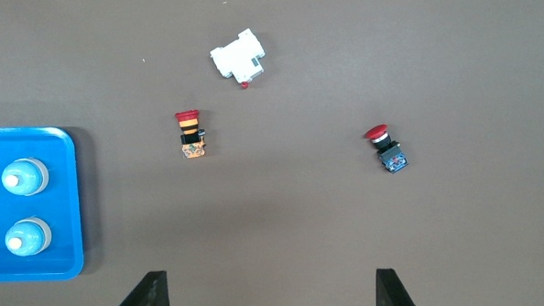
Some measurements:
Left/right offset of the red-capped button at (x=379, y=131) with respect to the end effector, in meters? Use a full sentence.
To be in line with the red-capped button at (x=379, y=131), the fingertips should slide 0.153m to the right.
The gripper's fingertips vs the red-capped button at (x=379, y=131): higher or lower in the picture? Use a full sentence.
In the picture, the gripper's fingertips appear lower than the red-capped button at (x=379, y=131).
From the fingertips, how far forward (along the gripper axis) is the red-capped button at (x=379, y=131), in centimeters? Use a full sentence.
The along-axis distance from the fingertips to the red-capped button at (x=379, y=131) works out to 42.1cm.
